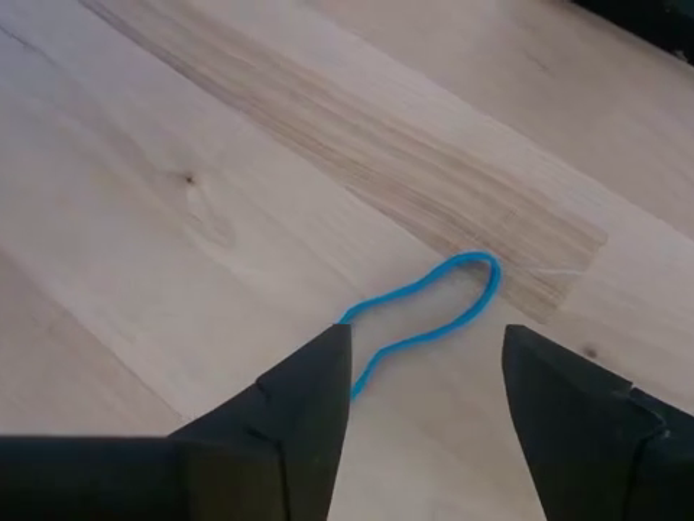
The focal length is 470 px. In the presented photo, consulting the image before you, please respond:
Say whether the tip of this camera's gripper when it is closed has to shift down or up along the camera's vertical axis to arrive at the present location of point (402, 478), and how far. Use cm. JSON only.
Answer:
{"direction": "down", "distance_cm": 4.6}

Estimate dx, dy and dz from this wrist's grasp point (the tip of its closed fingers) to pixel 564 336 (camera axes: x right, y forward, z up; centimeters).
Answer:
(4.7, 2.8, -0.3)

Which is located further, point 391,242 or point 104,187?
point 104,187

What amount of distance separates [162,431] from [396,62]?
14.9 centimetres

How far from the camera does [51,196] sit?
0.18 meters

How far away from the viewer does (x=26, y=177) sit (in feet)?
0.62

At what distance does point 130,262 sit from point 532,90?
151 millimetres

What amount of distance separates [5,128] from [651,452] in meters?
0.23

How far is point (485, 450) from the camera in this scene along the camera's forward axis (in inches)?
5.37

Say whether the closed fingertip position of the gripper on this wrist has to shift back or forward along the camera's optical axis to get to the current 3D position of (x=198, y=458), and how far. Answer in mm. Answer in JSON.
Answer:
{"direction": "back", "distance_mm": 71}

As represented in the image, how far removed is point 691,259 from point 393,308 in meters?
0.09

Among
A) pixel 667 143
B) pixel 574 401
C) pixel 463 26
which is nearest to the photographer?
pixel 574 401

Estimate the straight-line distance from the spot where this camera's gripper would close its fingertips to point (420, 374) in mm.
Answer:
39

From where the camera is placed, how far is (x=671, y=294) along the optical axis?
0.13 metres

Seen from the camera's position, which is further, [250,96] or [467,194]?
[250,96]

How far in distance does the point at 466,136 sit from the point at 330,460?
111mm

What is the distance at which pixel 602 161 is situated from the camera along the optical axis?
141 millimetres

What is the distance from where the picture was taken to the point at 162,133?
0.18 meters

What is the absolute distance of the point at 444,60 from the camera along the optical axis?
0.16 meters

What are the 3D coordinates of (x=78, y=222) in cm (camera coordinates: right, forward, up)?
(-9.9, 18.0, 1.4)

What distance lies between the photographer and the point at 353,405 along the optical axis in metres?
0.15

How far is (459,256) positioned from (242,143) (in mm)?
86

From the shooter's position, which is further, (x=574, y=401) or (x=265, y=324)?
(x=265, y=324)

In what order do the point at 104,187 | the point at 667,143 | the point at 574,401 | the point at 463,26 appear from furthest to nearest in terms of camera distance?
the point at 104,187 → the point at 463,26 → the point at 667,143 → the point at 574,401

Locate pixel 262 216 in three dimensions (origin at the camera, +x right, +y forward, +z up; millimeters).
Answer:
(-29, 164, 15)

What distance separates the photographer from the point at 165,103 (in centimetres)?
18.0

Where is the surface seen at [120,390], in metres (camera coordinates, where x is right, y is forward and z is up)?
(-0.078, 0.167, -0.045)
